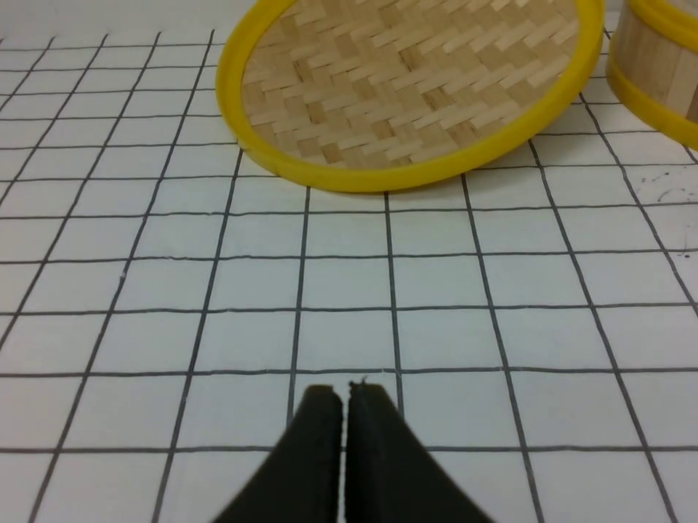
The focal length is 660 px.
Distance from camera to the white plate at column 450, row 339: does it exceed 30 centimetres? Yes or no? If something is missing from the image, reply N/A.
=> N/A
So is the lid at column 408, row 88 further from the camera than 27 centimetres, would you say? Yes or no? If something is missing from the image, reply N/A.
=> Yes.
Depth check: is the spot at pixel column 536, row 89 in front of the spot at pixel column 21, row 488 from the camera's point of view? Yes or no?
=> No.
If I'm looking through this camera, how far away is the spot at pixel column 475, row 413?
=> 27.8 centimetres.
